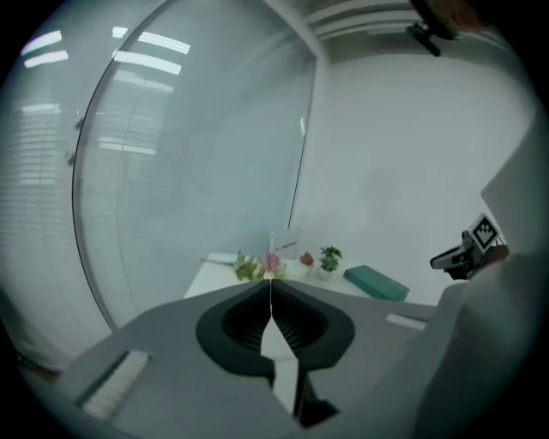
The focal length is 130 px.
Q1. What's the straight distance from pixel 306,204 over to pixel 352,107 (cm)?
A1. 100.3

Q2. Find the depth of pixel 377,135. Answer in cm.
A2. 73.7

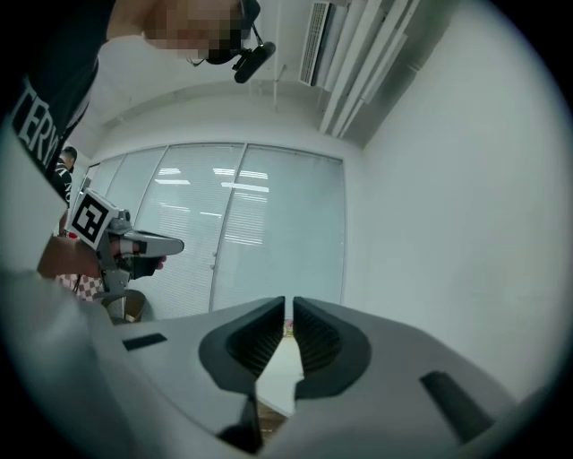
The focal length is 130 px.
Q3. What's the straight distance from pixel 333,249 over to pixel 276,104 (cm)?
A3. 195.2

Q4. Find the depth of pixel 307,212. Answer in cm.
A4. 120.1

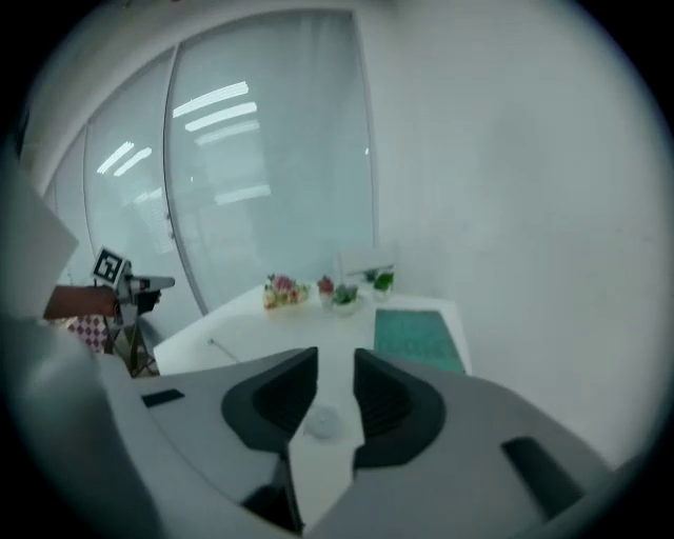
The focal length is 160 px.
Q5. What's the straight distance from pixel 439,165 over to pixel 253,155 (cm)?
A5. 87.5

Q6. Find the depth of pixel 325,145. Answer in cm.
A6. 64.3

